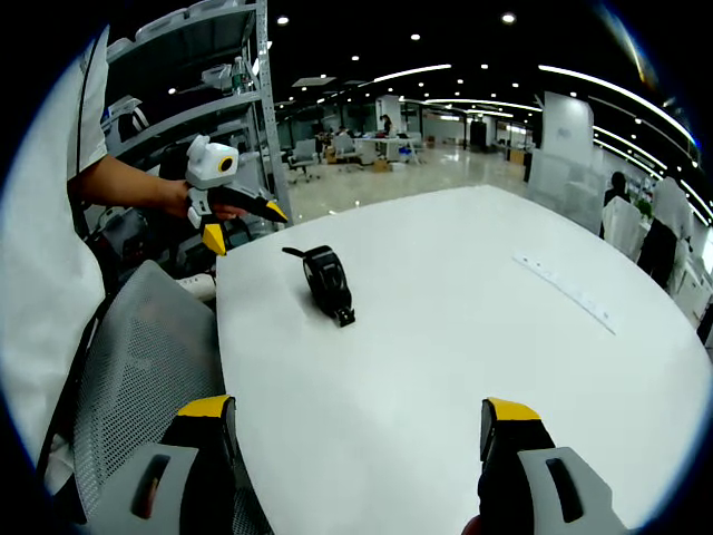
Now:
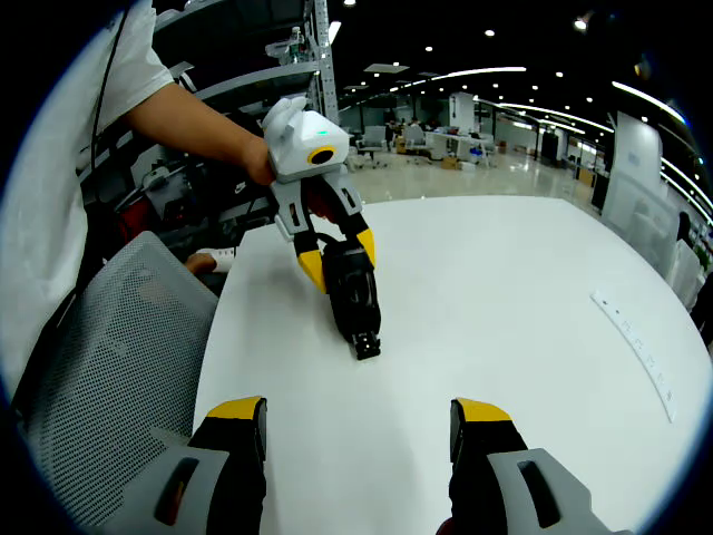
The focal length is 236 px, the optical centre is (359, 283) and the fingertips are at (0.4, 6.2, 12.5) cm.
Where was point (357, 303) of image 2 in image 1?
[335, 287]
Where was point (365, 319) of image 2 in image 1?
[341, 296]
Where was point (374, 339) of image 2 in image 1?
[350, 311]
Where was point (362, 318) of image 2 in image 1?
[338, 296]
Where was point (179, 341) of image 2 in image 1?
[194, 351]
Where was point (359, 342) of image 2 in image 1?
[339, 315]
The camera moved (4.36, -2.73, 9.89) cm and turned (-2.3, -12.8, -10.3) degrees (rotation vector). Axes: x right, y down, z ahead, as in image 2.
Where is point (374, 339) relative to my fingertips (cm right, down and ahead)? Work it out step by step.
Match in image 1: (350, 311)
Lens distortion: small
Corrected for the turn = (350, 311) rotated by (2.3, 12.8, 10.3) degrees = (399, 304)
Disparity in y = 304 - 339 = -35 px
Pixels from centre = 304 - 283 = 21 px
Depth = (focal length * move down - pixels from centre * move ahead) / disparity = (236 * (-2.73) - 21 * 9.89) / (-35) = (-644.28 - 207.69) / (-35) = -851.97 / (-35) = 24.3 cm
Right of the camera = (x - centre x) * depth / focal length = (374 - 359) * 24.3 / 236 = 1.5 cm
Down from the camera = (y - centre y) * depth / focal length = (339 - 283) * 24.3 / 236 = 5.8 cm
From the fingertips = (right, down, depth) - fingertips = (1.5, 5.8, 24.3) - (0.4, 6.2, 12.5) = (1.1, -0.4, 11.8) cm
Would closing now pinch that exact spot? no
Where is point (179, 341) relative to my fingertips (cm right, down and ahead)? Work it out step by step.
Match in image 1: (194, 351)
Lens distortion: too large to triangulate
Depth by eye: about 23.7 cm
Right of the camera: about -23.5 cm
Down from the camera: about 7.7 cm
From the fingertips = (right, down, depth) - fingertips = (-23.5, 7.7, 23.7) - (0.4, 6.2, 12.5) = (-23.9, 1.5, 11.2) cm
Would closing now pinch that exact spot? no
